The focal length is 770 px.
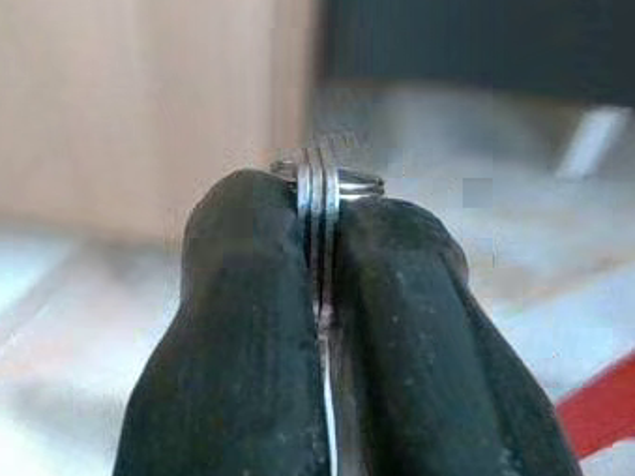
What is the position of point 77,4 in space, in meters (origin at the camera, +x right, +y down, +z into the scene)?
(-0.183, -0.177, 0.552)

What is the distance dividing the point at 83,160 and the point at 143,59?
165 millimetres

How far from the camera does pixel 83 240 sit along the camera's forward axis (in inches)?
36.40

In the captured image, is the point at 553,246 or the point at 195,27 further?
the point at 553,246

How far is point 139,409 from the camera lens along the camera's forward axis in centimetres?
6.4

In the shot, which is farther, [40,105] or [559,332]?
[559,332]

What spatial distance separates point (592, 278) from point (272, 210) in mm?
939

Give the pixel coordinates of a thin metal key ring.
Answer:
(324, 180)

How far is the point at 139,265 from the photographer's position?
3.006 ft

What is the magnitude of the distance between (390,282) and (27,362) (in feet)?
2.768

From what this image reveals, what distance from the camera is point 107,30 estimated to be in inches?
22.48

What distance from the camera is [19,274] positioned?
2.924ft

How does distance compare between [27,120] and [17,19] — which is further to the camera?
[27,120]

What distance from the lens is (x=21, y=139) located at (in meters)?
0.698

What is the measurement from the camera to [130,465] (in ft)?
0.201

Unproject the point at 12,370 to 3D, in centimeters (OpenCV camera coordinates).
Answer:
(-34.0, 14.6, 83.1)

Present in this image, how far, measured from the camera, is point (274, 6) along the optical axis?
21.30 inches
